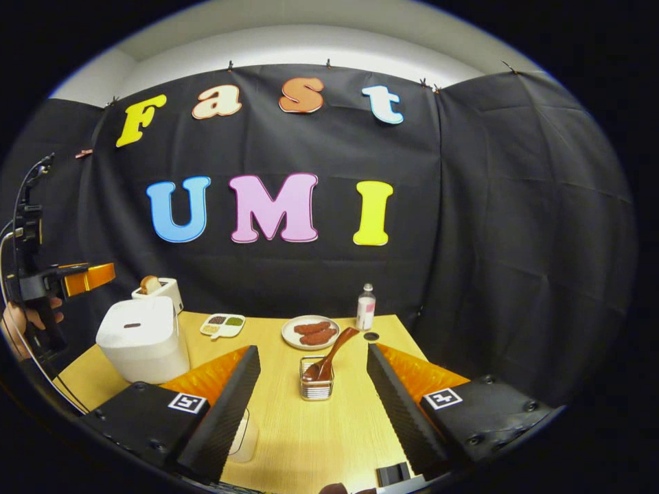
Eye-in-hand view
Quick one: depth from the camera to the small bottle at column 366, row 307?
27.8 inches
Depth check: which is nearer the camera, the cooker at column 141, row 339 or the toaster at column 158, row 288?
the cooker
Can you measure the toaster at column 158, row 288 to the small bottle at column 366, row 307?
31.5 inches
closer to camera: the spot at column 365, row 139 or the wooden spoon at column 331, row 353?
the wooden spoon at column 331, row 353
